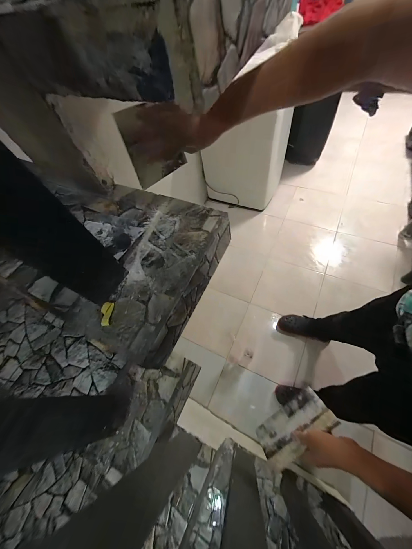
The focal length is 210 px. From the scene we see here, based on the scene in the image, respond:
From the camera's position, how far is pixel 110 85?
0.825 ft

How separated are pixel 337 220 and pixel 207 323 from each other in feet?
4.485

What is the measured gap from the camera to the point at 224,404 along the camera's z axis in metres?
1.196

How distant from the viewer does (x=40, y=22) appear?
8.55 inches

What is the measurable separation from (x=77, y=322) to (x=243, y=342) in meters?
1.188

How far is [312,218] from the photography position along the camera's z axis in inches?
69.18

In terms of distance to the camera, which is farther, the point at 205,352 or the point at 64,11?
the point at 205,352

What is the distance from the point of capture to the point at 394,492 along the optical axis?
0.364 m

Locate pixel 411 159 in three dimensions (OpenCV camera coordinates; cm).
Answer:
(180.8, -100.9, 184.9)

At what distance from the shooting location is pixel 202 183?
1.906 m

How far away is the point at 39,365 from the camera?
608 mm

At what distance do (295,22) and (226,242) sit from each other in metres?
1.908

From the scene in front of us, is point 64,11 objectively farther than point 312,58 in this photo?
No

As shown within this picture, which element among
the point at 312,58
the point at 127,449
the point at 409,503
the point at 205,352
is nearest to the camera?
the point at 312,58

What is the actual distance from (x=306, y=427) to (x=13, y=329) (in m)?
0.906

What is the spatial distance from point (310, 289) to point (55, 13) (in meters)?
1.613

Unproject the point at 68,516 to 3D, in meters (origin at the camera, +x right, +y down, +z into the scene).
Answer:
(-0.388, 0.686, 0.595)

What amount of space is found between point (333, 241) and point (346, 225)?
195 mm

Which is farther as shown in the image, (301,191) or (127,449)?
(301,191)

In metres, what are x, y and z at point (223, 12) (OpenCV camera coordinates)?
(0.017, -0.249, 0.200)

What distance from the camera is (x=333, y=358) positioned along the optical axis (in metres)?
1.186

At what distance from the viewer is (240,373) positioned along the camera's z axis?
1.278 m

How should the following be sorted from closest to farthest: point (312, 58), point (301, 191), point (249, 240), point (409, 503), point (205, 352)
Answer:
1. point (312, 58)
2. point (409, 503)
3. point (205, 352)
4. point (249, 240)
5. point (301, 191)
